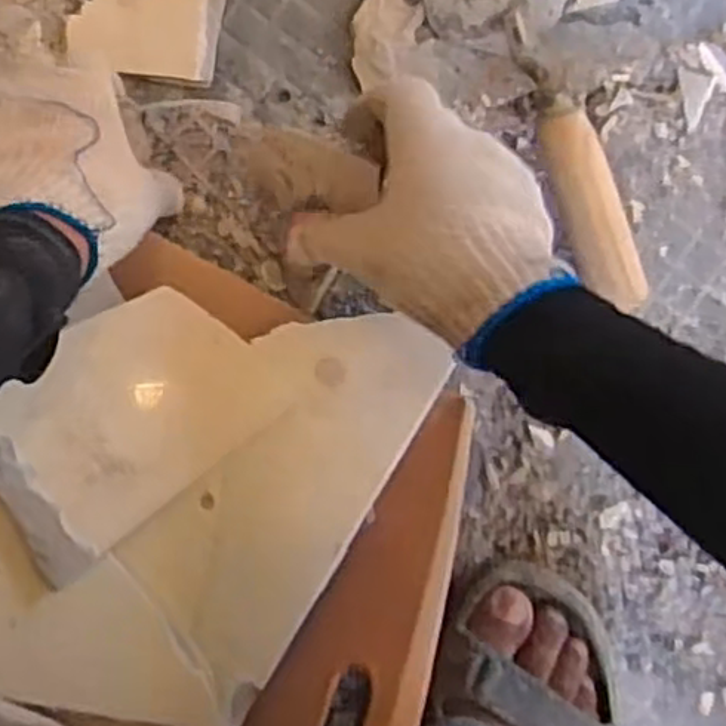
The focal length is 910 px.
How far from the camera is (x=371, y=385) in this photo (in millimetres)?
534

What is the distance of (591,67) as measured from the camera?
57.8 cm

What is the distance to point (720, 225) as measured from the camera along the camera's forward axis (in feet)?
1.99

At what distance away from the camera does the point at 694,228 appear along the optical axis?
60.3 cm

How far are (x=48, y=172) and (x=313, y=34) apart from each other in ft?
0.73

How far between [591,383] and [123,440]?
8.76 inches

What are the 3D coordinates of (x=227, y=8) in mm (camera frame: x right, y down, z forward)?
(-81, -216, 525)

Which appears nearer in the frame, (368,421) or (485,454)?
(368,421)

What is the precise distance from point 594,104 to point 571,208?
82 millimetres

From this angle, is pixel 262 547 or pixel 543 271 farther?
pixel 262 547

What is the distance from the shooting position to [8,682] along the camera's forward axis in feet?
1.46

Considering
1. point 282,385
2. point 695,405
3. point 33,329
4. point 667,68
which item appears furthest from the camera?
point 667,68

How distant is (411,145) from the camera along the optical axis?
441 mm

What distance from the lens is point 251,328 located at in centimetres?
51.4

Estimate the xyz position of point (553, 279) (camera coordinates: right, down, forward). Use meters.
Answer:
(0.083, -0.040, 0.433)

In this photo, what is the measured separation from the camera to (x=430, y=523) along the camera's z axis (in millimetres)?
535

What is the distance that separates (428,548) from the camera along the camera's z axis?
1.742 feet

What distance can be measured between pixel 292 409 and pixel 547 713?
213mm

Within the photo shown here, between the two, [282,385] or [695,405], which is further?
[282,385]

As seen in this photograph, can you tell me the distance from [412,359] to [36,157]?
0.25m

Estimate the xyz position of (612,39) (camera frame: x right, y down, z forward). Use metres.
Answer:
(0.151, -0.202, 0.576)

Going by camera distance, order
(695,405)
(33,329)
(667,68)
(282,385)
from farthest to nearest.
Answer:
(667,68) > (282,385) > (695,405) > (33,329)

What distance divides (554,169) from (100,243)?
0.916ft
